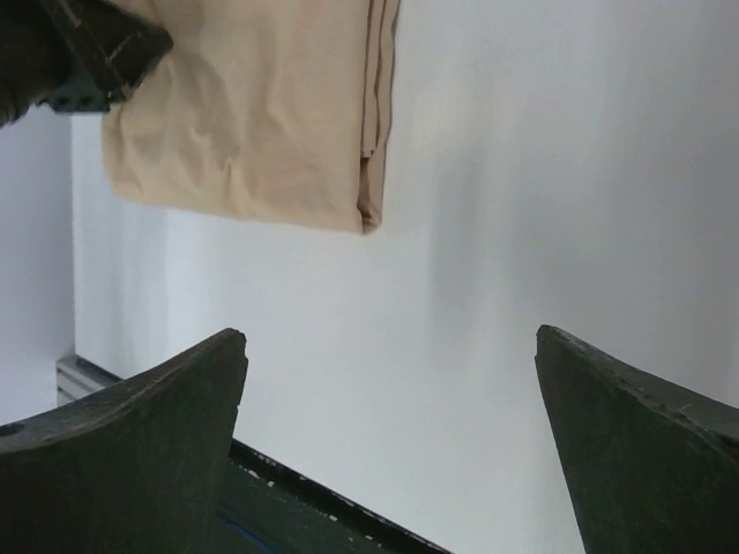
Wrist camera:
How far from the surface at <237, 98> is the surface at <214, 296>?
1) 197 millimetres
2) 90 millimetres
1)
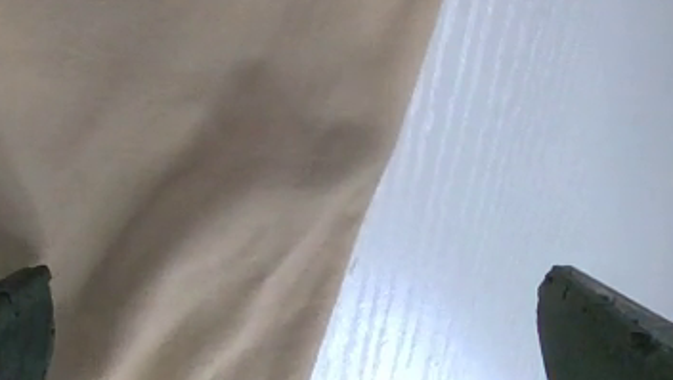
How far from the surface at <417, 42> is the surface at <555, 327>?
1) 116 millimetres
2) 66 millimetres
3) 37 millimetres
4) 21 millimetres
2)
